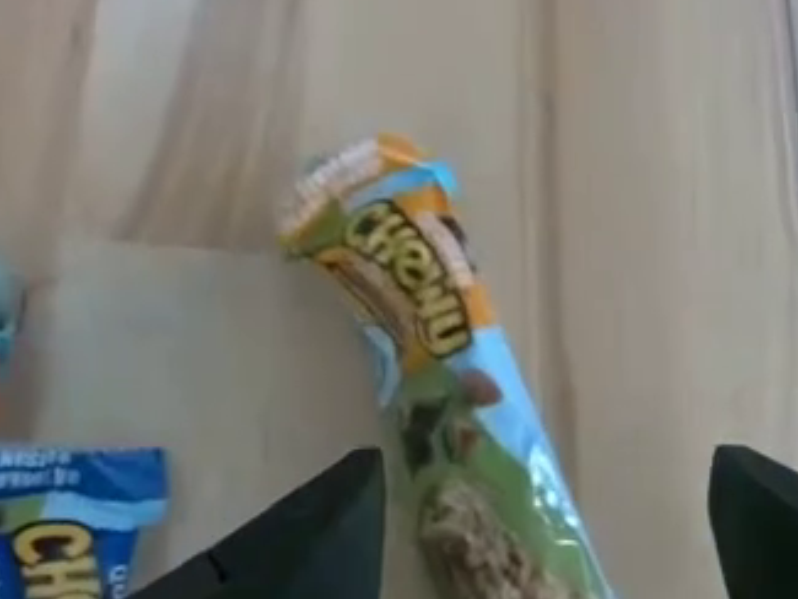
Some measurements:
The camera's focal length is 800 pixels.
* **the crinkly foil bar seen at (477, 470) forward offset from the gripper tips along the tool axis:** 27 mm
